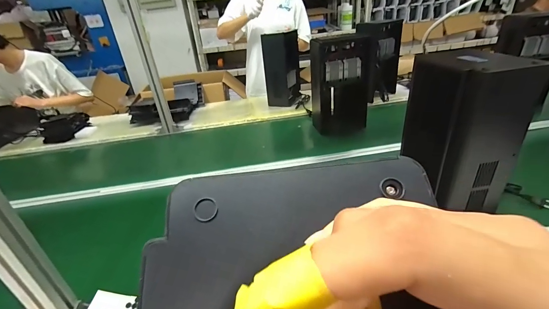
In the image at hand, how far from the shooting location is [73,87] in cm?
156.2

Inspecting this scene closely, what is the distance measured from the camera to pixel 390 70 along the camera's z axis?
4.363 ft

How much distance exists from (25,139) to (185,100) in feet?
2.46

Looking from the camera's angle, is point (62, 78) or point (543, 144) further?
point (62, 78)

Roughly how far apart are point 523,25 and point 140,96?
180.3cm

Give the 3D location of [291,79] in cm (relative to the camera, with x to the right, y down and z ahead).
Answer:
(8.9, -39.5, 141.4)

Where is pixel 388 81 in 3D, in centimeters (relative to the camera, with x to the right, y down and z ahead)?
(56.9, -36.7, 134.8)

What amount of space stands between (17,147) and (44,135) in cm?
11.0

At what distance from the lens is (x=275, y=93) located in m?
1.40

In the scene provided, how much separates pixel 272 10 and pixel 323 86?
80.6cm

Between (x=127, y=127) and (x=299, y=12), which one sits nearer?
(x=127, y=127)

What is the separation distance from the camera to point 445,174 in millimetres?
546

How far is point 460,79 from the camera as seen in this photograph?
1.527 ft

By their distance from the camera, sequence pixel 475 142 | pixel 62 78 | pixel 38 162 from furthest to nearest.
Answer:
1. pixel 62 78
2. pixel 38 162
3. pixel 475 142

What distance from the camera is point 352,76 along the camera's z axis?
1.02 meters

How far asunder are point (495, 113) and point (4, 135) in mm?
1780

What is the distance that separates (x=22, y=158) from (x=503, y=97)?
66.64 inches

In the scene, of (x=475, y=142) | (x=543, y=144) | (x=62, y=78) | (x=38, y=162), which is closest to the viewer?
(x=475, y=142)

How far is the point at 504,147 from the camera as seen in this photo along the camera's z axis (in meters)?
0.51

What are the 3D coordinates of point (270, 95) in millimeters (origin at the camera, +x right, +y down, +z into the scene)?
(-20, -308, 1415)

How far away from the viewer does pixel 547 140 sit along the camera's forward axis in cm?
91.4

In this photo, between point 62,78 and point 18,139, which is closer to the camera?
point 18,139

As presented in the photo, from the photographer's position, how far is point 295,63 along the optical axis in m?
1.42
